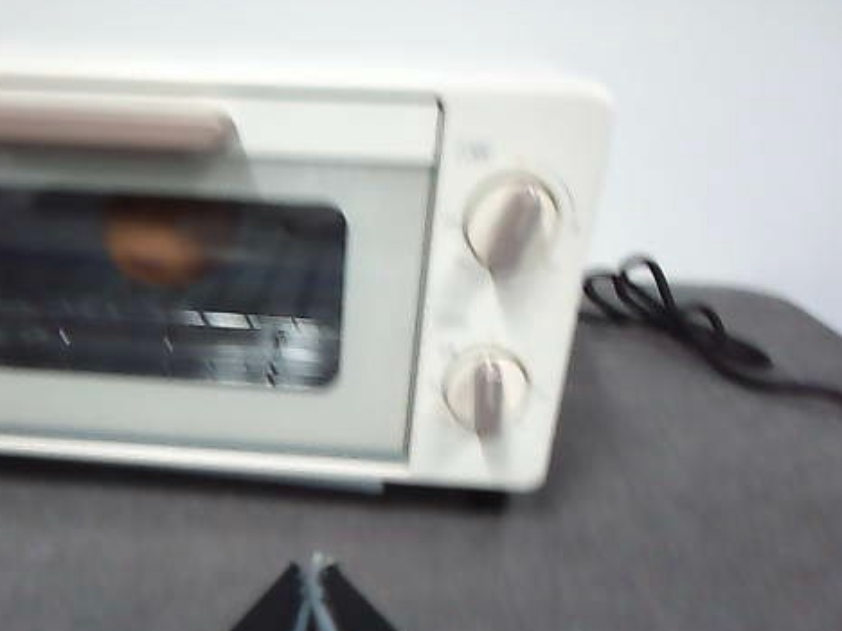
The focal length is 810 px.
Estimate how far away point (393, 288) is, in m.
0.344
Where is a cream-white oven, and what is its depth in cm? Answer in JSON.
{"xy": [258, 275], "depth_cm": 34.9}
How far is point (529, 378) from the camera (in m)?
0.355
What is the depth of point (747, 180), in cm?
73.7
